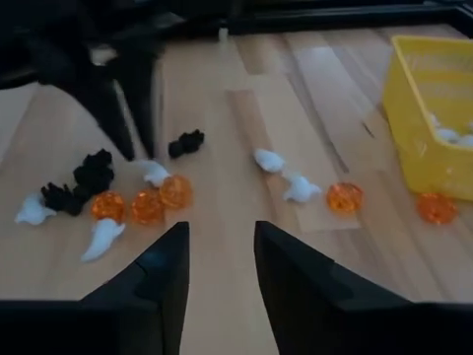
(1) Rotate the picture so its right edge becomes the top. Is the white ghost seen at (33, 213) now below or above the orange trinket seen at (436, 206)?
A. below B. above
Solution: A. below
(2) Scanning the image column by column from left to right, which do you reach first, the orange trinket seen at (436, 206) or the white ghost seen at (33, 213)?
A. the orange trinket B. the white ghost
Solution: B. the white ghost
